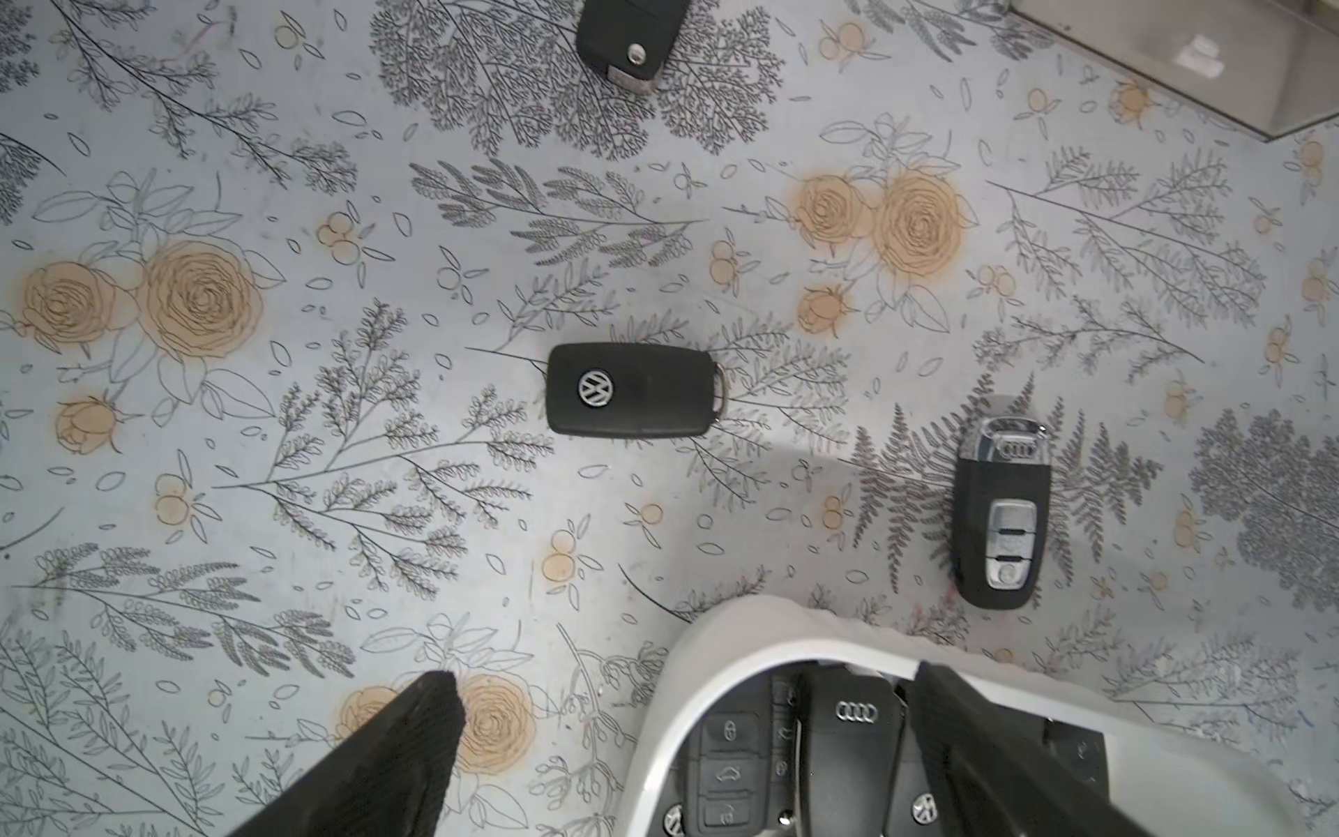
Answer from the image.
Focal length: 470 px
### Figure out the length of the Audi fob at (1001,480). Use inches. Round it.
3 inches.

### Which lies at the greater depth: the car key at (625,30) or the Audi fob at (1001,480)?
The Audi fob.

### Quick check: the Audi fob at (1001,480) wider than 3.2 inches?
No.

